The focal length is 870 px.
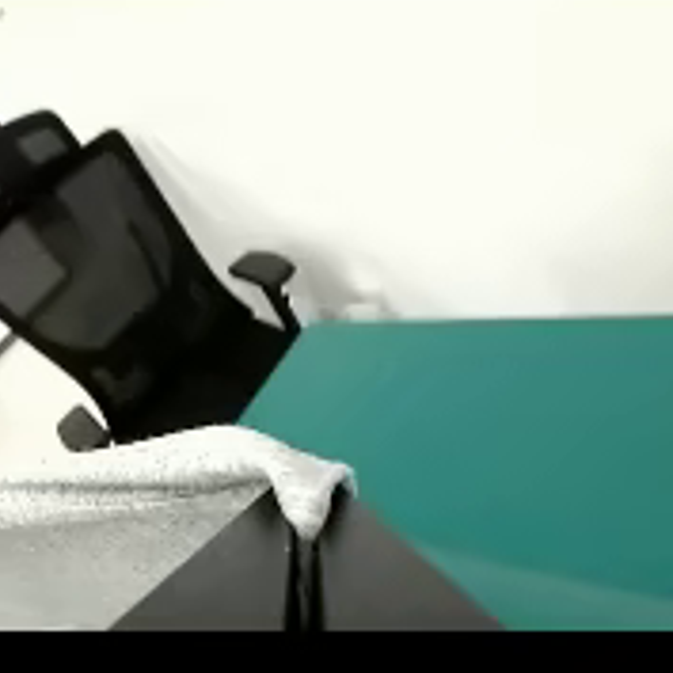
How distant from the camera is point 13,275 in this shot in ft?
5.581

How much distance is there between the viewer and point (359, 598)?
111 mm

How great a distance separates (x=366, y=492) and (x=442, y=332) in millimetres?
229

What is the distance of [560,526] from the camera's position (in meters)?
0.735

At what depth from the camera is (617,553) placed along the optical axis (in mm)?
690

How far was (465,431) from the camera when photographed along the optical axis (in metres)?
0.870

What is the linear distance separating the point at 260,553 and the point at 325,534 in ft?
0.044

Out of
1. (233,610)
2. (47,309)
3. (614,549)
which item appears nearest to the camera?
(233,610)

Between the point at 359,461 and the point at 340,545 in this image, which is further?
the point at 359,461

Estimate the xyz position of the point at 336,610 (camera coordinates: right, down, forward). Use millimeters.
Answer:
(0, 35, 111)

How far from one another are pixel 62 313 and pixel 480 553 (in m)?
1.245

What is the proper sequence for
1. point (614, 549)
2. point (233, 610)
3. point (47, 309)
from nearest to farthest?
1. point (233, 610)
2. point (614, 549)
3. point (47, 309)

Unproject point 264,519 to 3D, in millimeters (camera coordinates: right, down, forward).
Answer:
(-12, 29, 139)

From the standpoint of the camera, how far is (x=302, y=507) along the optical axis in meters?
0.144

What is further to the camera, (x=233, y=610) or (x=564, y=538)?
(x=564, y=538)

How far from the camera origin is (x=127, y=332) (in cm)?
183.6

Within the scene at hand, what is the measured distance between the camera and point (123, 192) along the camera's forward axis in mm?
1756

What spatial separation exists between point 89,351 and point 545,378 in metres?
1.184

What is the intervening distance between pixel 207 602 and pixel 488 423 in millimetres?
774

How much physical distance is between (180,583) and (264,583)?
0.011 m

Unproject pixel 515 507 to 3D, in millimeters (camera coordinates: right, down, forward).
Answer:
(155, 149, 772)

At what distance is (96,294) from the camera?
70.36 inches

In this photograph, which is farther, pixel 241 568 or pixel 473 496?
pixel 473 496
